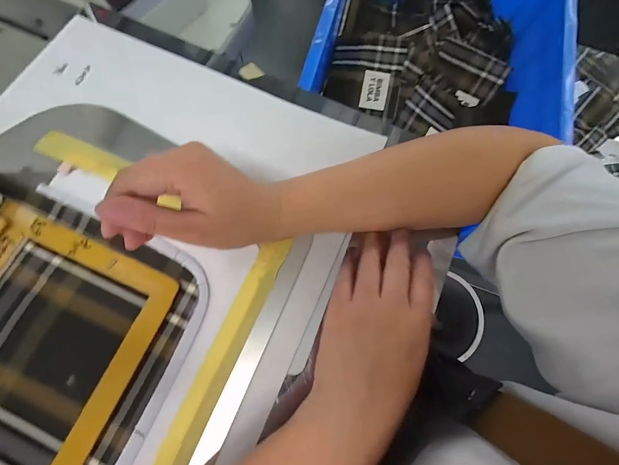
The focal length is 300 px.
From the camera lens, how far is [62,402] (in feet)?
0.767

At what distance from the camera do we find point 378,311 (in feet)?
0.666

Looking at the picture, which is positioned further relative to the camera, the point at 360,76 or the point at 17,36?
the point at 360,76

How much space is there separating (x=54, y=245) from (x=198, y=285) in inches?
5.05

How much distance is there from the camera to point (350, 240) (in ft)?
0.918

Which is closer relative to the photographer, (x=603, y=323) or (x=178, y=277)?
(x=603, y=323)

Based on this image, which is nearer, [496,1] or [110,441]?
[110,441]

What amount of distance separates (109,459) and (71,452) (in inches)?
1.07

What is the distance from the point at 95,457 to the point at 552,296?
0.331 m

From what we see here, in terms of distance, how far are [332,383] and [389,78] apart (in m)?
0.485

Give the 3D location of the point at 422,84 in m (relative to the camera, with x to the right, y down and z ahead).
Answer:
(0.191, -0.250, 0.515)

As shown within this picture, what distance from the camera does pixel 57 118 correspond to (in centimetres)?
29.5

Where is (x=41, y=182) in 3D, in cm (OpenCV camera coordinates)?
(-24.3, -4.5, 27.6)

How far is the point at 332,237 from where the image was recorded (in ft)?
0.924

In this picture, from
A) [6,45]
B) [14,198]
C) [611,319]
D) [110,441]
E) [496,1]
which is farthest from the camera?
[496,1]

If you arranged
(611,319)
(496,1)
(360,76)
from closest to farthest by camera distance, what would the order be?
(611,319) < (360,76) < (496,1)

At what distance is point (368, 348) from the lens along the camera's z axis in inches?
7.55

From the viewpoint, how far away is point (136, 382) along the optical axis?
239mm

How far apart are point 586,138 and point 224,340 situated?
780mm

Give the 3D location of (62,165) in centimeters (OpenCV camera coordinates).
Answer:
(-23.0, -6.2, 28.2)

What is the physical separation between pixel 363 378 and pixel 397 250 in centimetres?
9.7

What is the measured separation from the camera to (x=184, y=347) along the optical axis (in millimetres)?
247

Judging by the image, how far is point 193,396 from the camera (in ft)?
0.785
